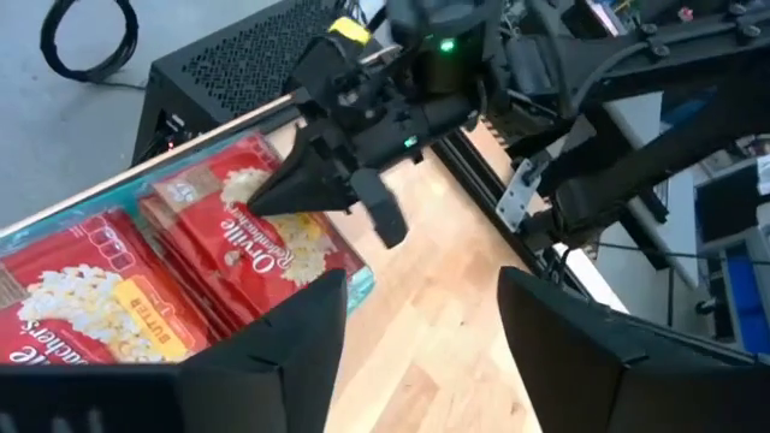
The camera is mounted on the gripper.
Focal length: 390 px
Query: Is the popcorn bag near x=98, y=308 still farther away than 6.7 centimetres along the line the tool tip is pointing?
Result: Yes
Query: Is the tool tip left of the popcorn bag near x=98, y=308?
Result: No
Query: As seen by the hand camera, should the hand move up or down to line up on the popcorn bag near x=98, y=308?
Result: Down
